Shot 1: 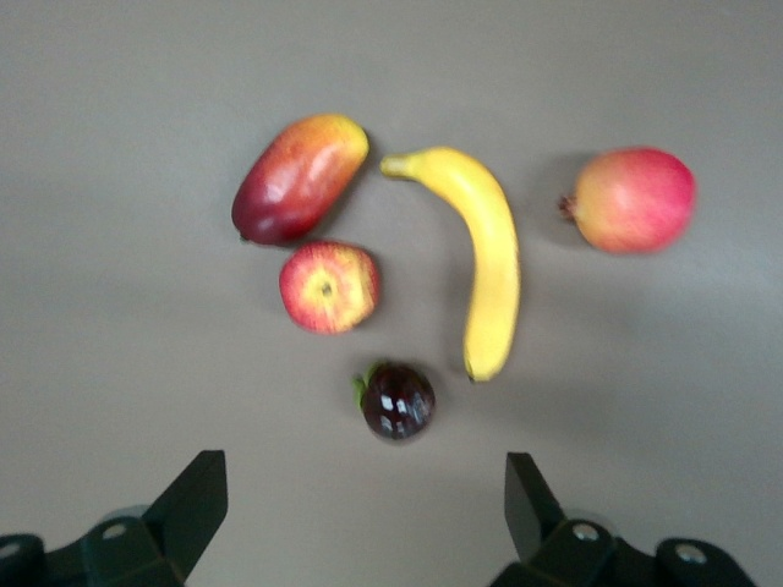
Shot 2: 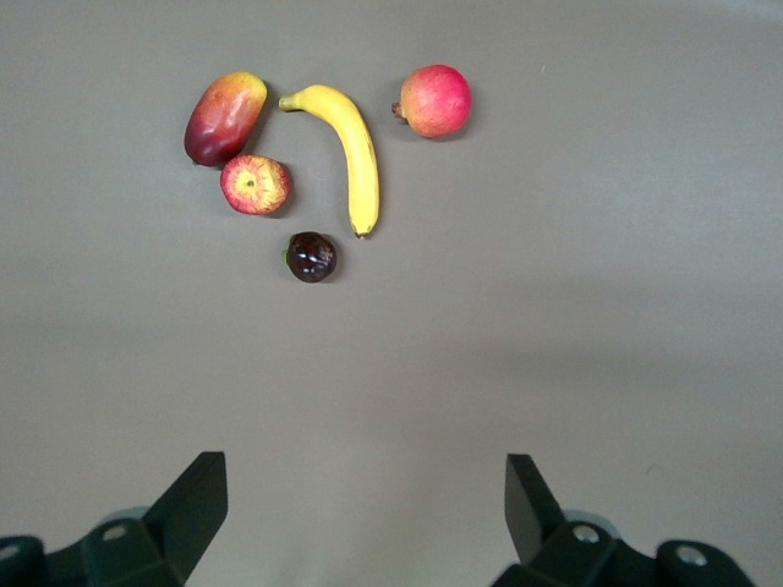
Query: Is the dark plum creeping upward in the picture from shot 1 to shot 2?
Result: yes
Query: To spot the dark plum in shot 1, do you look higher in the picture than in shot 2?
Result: no
